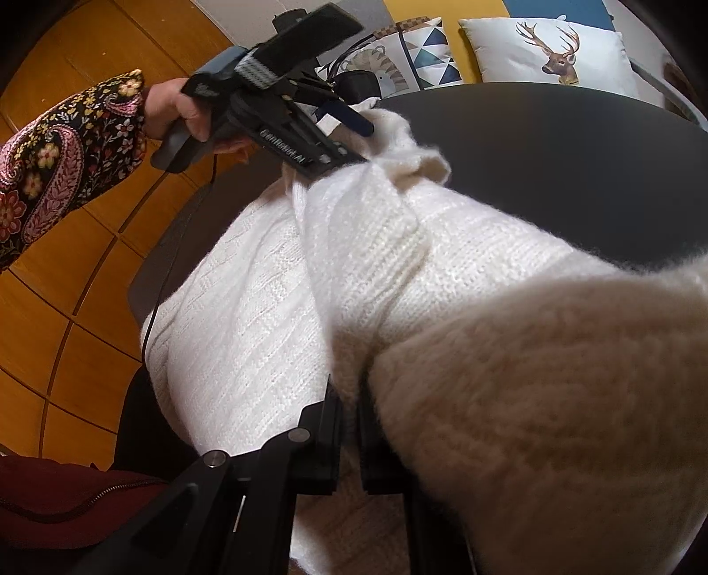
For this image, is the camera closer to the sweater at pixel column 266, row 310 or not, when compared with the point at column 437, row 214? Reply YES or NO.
NO

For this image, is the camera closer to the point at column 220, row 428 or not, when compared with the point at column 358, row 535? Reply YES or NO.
NO

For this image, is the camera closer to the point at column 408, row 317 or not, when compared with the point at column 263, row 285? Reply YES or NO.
YES

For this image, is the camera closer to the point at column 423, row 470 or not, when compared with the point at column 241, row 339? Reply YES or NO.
YES

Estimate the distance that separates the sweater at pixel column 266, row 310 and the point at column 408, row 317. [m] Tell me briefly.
Estimated: 0.097 metres.

